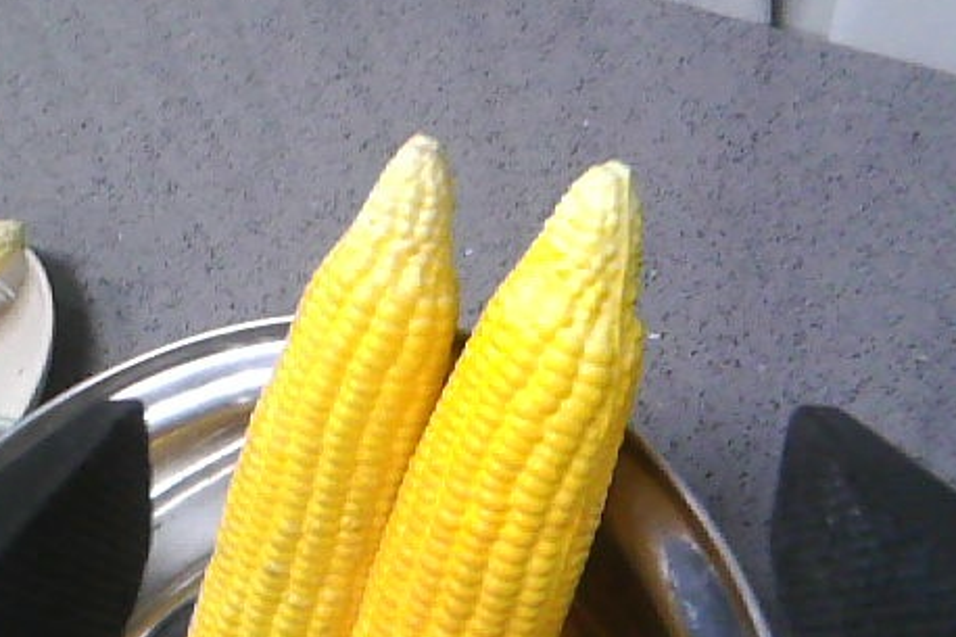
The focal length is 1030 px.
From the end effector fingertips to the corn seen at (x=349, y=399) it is twelve centimetres.
